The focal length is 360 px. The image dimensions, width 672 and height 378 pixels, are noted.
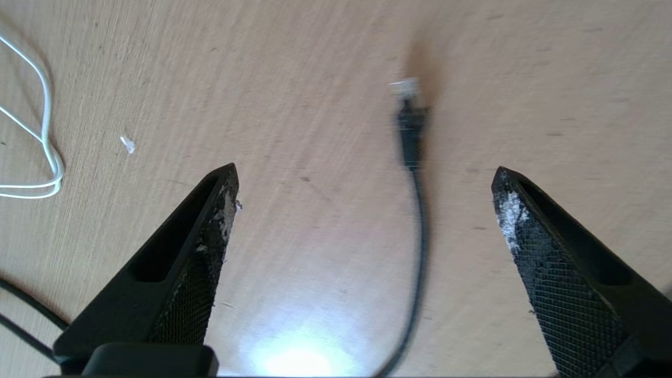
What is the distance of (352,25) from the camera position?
19.2 cm

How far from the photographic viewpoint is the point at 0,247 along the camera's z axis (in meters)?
0.333

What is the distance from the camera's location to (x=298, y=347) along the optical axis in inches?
11.24

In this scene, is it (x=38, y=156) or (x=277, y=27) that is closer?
(x=277, y=27)

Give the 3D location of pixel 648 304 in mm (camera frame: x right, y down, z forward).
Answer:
(62, 23, 70)

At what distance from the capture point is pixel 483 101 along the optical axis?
0.618 feet

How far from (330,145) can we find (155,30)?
0.130 m

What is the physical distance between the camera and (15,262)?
1.099ft

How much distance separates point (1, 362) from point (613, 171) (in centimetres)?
61.6

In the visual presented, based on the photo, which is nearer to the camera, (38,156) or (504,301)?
(504,301)

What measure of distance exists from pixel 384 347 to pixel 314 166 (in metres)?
0.146

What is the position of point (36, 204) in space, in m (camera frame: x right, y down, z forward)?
(-0.254, 0.013, 0.300)

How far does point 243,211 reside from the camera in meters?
0.251

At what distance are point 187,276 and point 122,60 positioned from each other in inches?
8.41

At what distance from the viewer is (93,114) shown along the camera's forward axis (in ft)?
0.830

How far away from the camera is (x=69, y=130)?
0.263m
